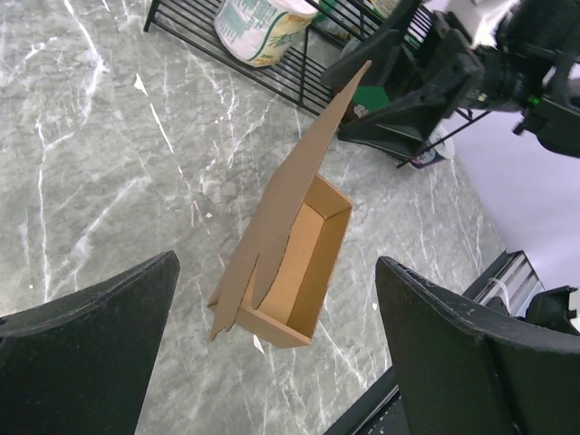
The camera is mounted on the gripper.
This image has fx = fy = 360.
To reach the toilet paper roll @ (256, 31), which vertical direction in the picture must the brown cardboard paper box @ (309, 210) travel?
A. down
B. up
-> B.
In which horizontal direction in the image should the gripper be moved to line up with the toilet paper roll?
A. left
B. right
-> A.
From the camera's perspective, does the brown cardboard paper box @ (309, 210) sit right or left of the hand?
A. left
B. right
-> B.
